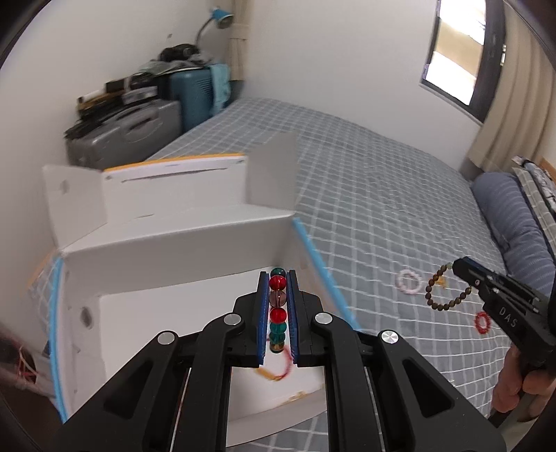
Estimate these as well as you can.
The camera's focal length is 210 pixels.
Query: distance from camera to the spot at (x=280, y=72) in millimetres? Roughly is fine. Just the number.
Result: 958
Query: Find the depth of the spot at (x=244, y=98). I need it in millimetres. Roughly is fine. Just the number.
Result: 1058
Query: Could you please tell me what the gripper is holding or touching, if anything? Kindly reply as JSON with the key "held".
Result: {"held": "a strand of red and dark beads"}
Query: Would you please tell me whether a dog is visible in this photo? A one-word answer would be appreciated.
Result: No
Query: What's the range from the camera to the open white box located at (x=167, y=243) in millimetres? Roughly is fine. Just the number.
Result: 240
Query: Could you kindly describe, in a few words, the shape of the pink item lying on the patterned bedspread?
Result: A round loop
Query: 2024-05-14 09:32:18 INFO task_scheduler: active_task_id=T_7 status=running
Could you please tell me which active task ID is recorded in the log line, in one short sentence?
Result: The active task ID is T_7.
